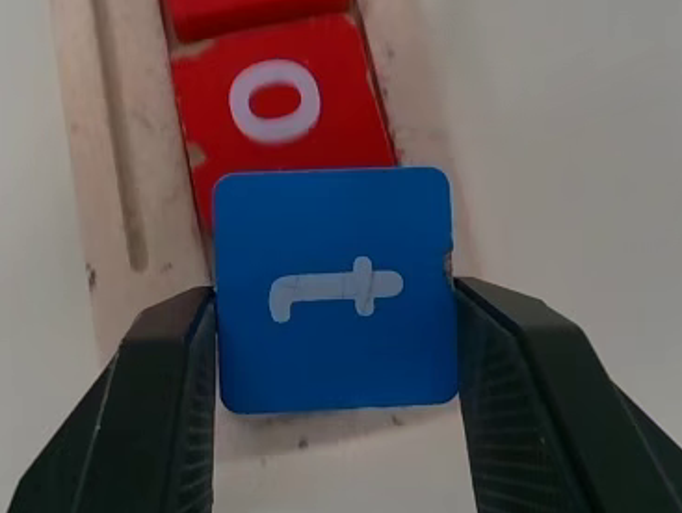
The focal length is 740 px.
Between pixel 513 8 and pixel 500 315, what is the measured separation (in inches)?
2.86

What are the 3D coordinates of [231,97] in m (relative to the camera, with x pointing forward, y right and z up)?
(0.110, -0.017, 0.024)

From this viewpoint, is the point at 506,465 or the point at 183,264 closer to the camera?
the point at 506,465

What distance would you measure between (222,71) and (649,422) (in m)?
0.08

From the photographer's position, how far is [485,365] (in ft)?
0.27

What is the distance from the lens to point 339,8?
4.52 inches

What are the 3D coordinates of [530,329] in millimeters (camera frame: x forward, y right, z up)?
(76, 19, -7)

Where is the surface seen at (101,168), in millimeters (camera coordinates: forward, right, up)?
(111, -37, 14)

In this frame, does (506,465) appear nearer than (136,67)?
Yes

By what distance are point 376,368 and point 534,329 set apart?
0.081 ft

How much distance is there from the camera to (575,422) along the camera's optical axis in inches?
2.62

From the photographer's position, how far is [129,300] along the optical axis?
4.26 inches

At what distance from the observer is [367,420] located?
0.360 feet

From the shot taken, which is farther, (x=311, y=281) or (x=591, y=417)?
(x=311, y=281)

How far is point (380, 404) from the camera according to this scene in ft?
0.31

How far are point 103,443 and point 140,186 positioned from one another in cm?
5.5

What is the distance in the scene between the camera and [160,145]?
11.2cm

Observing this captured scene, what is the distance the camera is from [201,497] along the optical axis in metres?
0.07

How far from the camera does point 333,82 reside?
0.11 m

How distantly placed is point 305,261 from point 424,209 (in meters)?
0.02

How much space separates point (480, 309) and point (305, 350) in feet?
0.07
